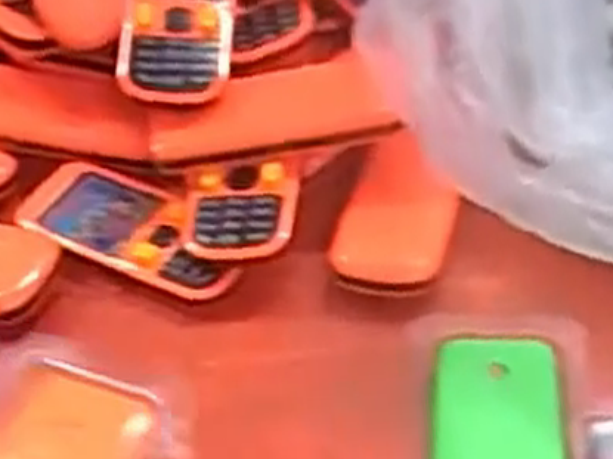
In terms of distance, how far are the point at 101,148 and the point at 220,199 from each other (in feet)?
0.235

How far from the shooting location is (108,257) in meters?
0.463

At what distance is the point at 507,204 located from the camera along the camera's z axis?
0.390m

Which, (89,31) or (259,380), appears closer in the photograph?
(259,380)

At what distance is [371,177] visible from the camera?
449 mm

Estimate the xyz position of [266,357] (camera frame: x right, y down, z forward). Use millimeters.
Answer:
(-15, 50, 438)

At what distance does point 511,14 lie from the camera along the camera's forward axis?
16.95 inches

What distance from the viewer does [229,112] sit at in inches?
17.91

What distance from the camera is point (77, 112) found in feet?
1.664

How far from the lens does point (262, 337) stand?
442 millimetres

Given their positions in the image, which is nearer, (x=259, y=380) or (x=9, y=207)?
(x=259, y=380)

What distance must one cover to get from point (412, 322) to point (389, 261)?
28mm

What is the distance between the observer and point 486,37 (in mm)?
435

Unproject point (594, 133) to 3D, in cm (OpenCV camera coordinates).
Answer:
(10.9, -3.6, 43.3)

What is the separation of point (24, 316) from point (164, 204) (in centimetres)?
7.3

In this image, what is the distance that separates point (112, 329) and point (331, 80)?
0.438 ft

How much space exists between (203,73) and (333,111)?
0.196 ft

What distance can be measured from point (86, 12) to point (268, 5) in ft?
0.251

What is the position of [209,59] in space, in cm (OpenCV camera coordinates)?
(-4.0, -6.9, 47.1)

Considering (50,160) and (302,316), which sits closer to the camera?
(302,316)

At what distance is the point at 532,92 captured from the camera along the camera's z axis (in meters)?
0.420
